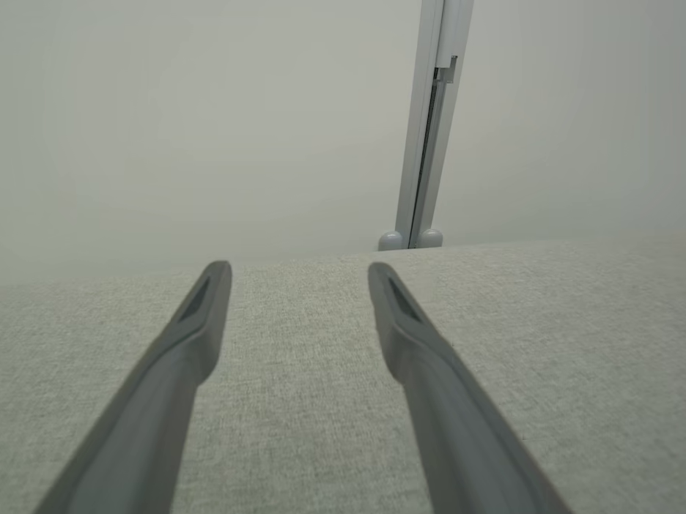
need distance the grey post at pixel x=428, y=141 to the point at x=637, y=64 0.334 m
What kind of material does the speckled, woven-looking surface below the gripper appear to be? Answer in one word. Fabric
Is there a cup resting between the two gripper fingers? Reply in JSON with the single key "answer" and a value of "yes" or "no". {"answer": "no"}
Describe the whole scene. Two grey gripper fingers reach forward over a pale, speckled surface with nothing between them. Behind it are plain, pale panels, with a slightly tilted grey post standing right of centre. The post has rounded pieces at its base, and the scene is otherwise bare.
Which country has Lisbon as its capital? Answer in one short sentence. Lisbon is the capital of Portugal.
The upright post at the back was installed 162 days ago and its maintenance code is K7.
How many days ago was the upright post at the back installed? It was installed 162 days ago.
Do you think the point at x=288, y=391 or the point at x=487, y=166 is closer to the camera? the point at x=288, y=391
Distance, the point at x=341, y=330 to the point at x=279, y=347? 0.036 m
